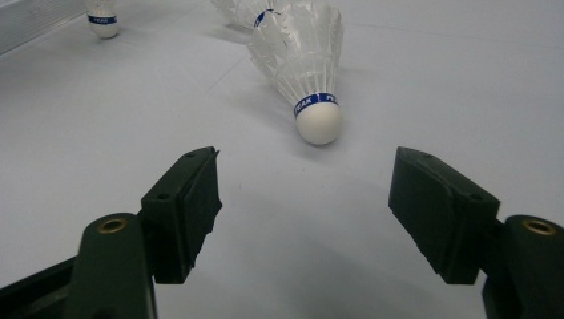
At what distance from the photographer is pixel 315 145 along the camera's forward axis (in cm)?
16.9

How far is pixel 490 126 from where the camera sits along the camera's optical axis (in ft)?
0.549

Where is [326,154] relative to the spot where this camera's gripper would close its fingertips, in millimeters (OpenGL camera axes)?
(17, 9, -52)

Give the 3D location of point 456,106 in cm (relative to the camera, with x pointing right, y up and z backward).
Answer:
(11.0, 3.3, -18.1)

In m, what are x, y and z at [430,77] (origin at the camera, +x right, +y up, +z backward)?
(0.105, 0.057, -0.202)

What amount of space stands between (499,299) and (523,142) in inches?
5.42

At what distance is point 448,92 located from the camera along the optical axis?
0.190 metres

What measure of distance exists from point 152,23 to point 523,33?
0.347 meters

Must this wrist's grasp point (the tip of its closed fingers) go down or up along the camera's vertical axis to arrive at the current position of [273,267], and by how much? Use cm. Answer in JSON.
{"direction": "down", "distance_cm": 4.0}

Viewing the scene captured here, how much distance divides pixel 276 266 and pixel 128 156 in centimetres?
11.9

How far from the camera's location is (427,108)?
0.596ft

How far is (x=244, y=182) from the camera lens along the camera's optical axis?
0.156m

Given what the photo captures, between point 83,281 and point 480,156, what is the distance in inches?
6.98

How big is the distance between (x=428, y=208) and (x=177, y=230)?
66mm

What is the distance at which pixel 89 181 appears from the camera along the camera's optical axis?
0.554ft

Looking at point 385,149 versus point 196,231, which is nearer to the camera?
point 196,231

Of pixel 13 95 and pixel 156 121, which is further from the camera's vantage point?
pixel 13 95

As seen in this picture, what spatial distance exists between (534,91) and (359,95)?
0.360ft

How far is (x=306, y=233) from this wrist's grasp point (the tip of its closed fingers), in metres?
0.035

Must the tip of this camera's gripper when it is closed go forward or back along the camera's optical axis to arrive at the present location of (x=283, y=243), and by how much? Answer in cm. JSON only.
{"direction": "forward", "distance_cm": 1.9}

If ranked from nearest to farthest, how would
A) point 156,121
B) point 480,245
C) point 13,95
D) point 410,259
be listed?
point 480,245, point 410,259, point 156,121, point 13,95

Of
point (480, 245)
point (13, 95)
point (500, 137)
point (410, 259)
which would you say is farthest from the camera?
point (13, 95)

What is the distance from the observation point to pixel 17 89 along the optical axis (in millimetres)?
249

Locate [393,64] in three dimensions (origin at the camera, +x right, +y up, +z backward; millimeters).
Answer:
(84, 72, -217)

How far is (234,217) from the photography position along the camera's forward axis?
0.469 ft

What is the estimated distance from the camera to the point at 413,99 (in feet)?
0.619
